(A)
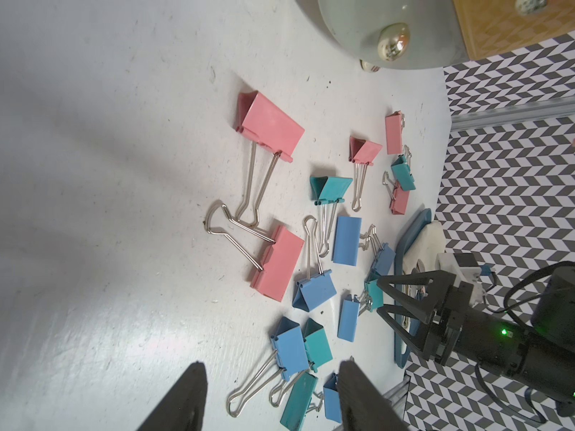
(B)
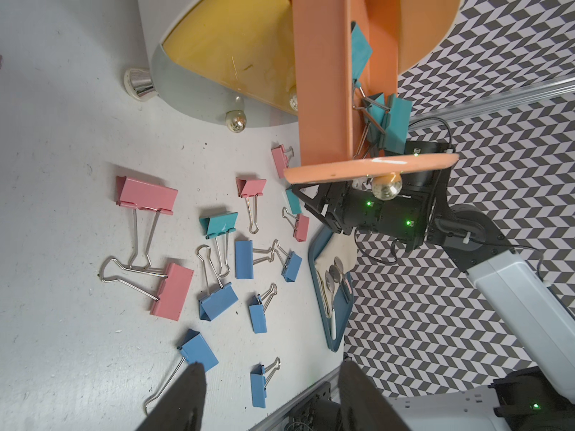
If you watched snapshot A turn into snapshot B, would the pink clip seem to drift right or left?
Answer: left
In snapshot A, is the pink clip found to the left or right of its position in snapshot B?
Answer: right
